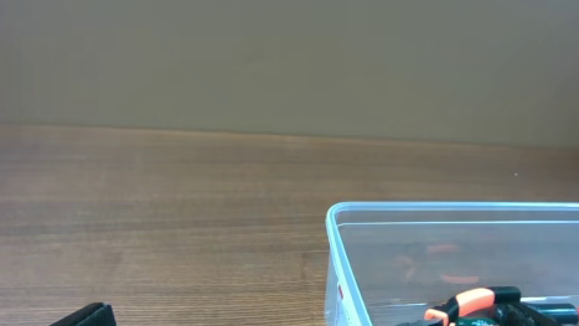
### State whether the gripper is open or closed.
It can't be determined from this view, as too little of any gripper is visible.

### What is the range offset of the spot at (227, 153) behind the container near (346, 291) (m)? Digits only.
0.343

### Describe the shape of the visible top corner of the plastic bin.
It is a rounded corner where two straight rim edges meet.

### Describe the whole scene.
A clear plastic bin holding some orange and black items sits on a brown wood-grain surface, partly cut off at the right of the view. A plain grey-beige wall fills the background, and a small dark object pokes in at the bottom left.

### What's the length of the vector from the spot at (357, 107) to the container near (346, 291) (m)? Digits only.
0.445

